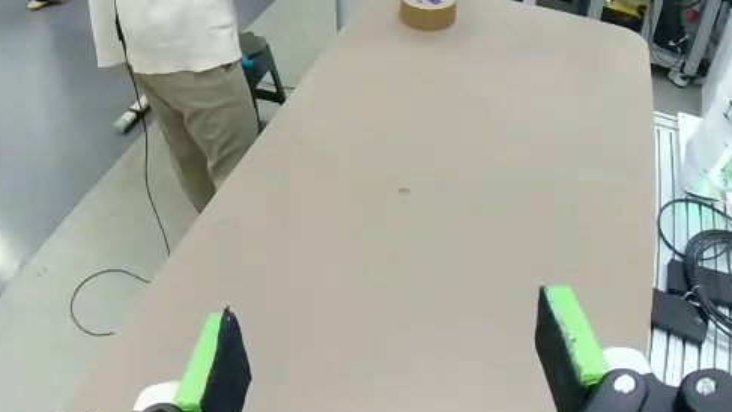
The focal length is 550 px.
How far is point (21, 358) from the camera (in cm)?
143.5
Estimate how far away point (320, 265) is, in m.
0.655
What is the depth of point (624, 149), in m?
0.766
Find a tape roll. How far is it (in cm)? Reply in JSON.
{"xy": [426, 9], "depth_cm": 98.7}
